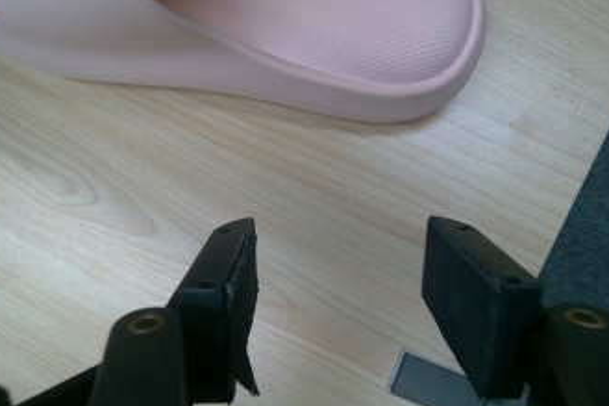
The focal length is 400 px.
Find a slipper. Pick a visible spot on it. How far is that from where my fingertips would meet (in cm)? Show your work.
Where the fingertips would meet: pixel (340, 242), depth ≈ 11.2 cm
Slipper: pixel (367, 58), depth ≈ 17.9 cm
Forward = object depth - fingertip depth = 17.9 - 11.2 = 6.7 cm
Right of the fingertips ≈ 1.7 cm
Down from the fingertips ≈ -7.8 cm
Straight-line distance = √(forward² + right² + down²) = √(6.7² + 1.7² + (-7.8)²) = 10.4 cm
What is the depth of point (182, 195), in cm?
20.9
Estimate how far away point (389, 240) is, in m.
0.202
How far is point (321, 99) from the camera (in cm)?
19.0
